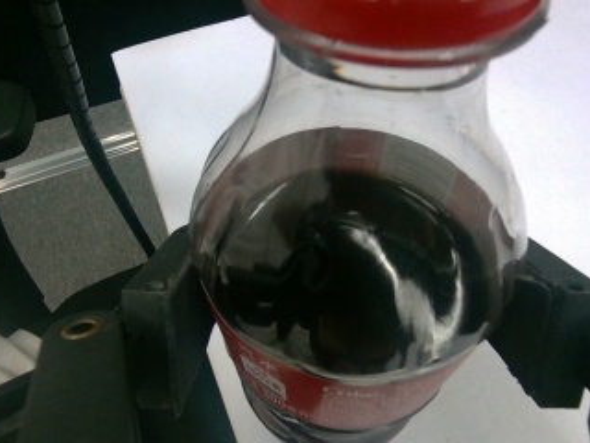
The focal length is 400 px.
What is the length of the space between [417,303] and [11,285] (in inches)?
16.52

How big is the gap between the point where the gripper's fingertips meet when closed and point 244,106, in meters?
0.244

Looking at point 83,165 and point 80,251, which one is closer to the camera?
point 80,251

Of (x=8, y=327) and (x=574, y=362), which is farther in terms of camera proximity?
(x=8, y=327)

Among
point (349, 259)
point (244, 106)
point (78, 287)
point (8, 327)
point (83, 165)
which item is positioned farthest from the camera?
point (83, 165)

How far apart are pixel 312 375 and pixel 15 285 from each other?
40.6 cm

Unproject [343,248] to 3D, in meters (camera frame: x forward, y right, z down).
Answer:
(0.066, 0.008, 0.004)

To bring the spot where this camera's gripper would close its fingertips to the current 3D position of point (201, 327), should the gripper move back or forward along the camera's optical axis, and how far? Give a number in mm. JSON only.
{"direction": "back", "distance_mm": 23}

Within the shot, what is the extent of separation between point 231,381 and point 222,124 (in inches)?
7.73

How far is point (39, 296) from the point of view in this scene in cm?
41.7

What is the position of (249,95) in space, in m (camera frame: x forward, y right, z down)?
(0.336, -0.037, -0.106)

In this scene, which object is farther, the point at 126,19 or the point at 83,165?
the point at 83,165

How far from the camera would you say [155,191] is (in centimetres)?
28.3

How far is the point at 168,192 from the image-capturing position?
280 mm

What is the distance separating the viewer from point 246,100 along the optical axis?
33.2 cm

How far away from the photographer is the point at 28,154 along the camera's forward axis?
3.806ft

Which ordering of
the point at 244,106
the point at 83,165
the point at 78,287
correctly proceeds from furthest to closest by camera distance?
1. the point at 83,165
2. the point at 78,287
3. the point at 244,106

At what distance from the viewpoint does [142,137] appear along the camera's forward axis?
31.6cm

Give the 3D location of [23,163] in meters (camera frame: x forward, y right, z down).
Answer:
(1.138, -0.763, -0.163)

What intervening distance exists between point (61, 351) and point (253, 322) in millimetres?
31

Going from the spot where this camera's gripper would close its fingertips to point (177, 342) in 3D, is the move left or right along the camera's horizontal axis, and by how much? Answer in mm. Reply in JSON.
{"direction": "left", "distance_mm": 34}

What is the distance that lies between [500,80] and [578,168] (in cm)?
10.5

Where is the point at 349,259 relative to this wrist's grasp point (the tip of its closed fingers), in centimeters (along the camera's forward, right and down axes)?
(-4.6, -0.3, 0.0)

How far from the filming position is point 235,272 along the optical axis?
7.3cm

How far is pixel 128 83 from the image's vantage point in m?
0.355

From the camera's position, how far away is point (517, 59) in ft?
1.137

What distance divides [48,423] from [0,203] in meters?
1.242
